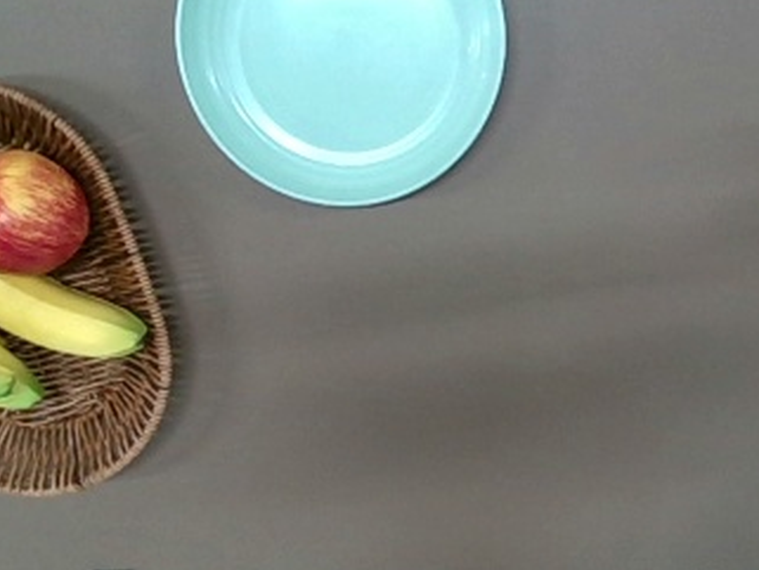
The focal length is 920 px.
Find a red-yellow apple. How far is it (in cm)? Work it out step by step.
Location: (20, 214)
Edge pixels: (1, 269), (39, 155)
Size in the image = √((39 - 1)² + (269 - 155)²) = 120 px
Physical size ≈ 7.1 cm
Distance from the camera = focal length · physical size / size in the image = 920 · 7.1 / 120 = 54.4 cm
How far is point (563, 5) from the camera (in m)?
0.556
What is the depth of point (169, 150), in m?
0.583
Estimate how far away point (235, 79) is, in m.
0.560
